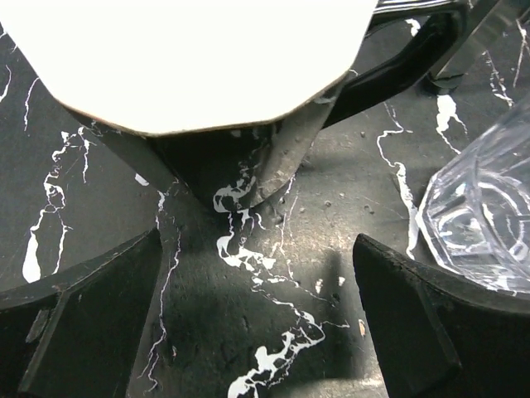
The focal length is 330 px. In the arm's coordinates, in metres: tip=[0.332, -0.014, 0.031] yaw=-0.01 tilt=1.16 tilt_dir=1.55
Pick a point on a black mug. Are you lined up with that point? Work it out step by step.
Black mug: at (240, 166)
Where the gripper would land if lowered vertically: (254, 248)
Error right in the picture ~ -0.005 m
Error up in the picture ~ 0.010 m
Picture right, in the arm's axes = (cos(yaw), sin(yaw)) = (cos(-0.01), sin(-0.01)) = (1.000, -0.010)
Picture up, in the arm's axes = (-sin(yaw), cos(yaw)) = (0.010, 1.000)
Move = error right * picture right + error up * picture up = -0.005 * (1.000, -0.010) + 0.010 * (0.010, 1.000) = (-0.005, 0.010) m
New position = tip + move = (0.332, -0.014) + (-0.005, 0.010) = (0.327, -0.004) m
Length of the move = sqrt((-0.005)**2 + 0.010**2) = 0.011 m
Lined up (within 0.02 m)? 0.011 < 0.02, so yes
